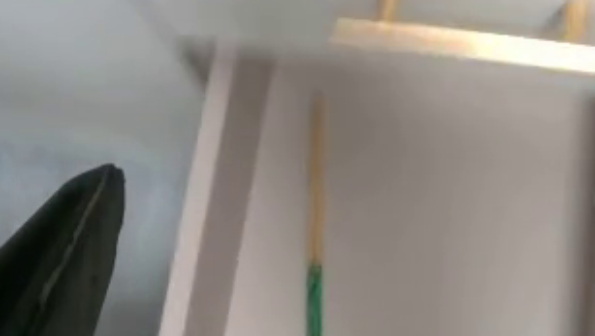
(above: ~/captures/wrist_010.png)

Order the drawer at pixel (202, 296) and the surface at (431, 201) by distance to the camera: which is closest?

The drawer at pixel (202, 296).

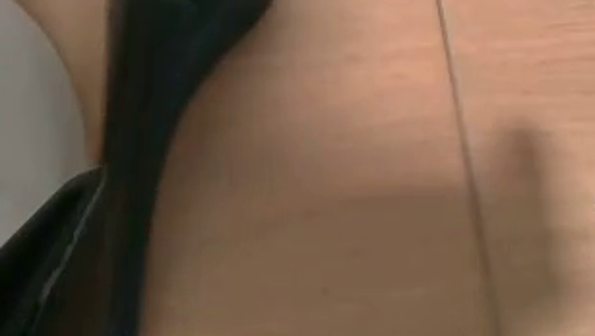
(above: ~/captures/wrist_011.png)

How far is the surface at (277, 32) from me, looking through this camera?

Approximately 20.3 cm.

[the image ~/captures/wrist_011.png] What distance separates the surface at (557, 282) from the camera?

Approximately 17.0 cm.

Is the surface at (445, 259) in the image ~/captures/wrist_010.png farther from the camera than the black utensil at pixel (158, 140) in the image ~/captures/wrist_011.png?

Yes.

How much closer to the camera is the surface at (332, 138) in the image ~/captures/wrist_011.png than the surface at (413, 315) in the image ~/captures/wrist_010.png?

37.5 cm.

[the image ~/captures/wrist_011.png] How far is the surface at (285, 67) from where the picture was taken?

Approximately 19.9 cm.

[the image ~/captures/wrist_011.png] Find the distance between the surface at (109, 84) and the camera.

Approximately 19.2 cm.

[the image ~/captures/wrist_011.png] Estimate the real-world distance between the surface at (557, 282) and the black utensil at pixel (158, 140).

Approximately 11.8 cm.

